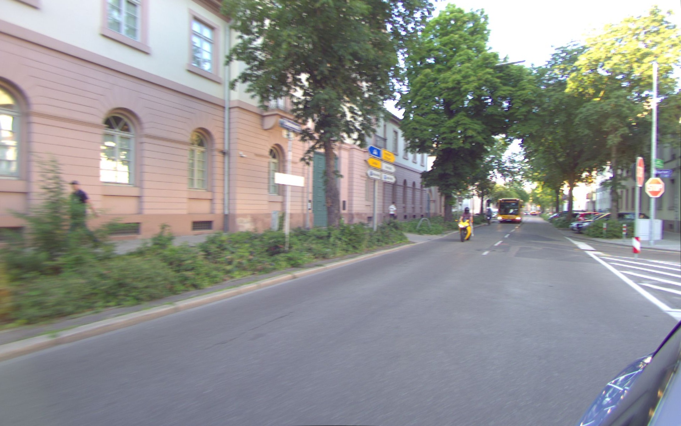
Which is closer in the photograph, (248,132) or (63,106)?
(63,106)

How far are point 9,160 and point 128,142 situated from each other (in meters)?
3.25

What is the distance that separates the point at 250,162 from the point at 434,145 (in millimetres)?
14063

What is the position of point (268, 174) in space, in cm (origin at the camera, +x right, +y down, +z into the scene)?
(-332, -164, 1726)

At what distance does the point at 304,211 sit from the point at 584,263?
508 inches

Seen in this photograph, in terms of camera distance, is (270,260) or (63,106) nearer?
(270,260)

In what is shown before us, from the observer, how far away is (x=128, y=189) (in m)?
11.7

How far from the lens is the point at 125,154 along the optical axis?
12.0m

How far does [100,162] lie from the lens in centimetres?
1078

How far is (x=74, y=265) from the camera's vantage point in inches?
231

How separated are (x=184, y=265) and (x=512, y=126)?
22474mm

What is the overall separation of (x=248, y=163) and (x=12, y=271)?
411 inches

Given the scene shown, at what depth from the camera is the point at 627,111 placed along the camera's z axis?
17.3 meters

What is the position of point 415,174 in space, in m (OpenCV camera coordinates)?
(8.67, -3.61, 38.54)

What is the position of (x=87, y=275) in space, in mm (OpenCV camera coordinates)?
(-3889, 996, 5504)

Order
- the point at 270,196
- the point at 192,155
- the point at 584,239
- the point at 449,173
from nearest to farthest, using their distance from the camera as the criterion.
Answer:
the point at 192,155, the point at 270,196, the point at 584,239, the point at 449,173

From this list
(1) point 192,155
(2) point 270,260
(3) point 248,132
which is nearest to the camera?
(2) point 270,260

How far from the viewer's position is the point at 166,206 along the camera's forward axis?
41.8 ft

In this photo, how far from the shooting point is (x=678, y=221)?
24.0 meters

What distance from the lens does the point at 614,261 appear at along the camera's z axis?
1030cm

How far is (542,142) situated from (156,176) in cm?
2939

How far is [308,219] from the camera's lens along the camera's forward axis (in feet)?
63.7

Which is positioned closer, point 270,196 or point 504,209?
point 270,196
